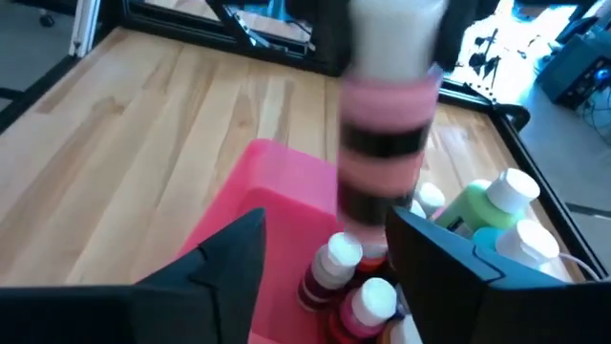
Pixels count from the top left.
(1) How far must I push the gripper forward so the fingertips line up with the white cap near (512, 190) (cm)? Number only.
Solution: 10.6
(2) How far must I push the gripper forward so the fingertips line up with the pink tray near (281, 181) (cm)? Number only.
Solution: 24.3
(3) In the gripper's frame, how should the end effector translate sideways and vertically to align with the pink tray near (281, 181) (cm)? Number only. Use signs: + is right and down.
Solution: -3.8, 8.5
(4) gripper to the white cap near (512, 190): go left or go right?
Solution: right
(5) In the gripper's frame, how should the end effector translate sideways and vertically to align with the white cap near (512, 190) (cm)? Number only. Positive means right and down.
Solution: 13.9, 3.6
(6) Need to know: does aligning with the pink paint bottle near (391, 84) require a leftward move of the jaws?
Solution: No
